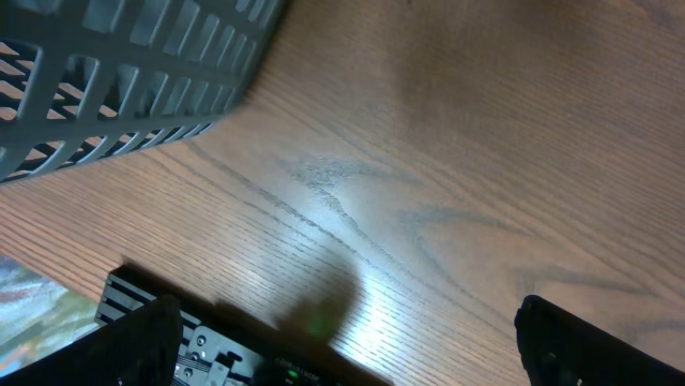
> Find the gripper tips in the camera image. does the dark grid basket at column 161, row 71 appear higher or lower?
higher
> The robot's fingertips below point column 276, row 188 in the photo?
yes
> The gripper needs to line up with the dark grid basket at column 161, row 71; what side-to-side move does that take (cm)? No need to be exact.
9 cm to the left
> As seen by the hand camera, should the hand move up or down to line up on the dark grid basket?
up
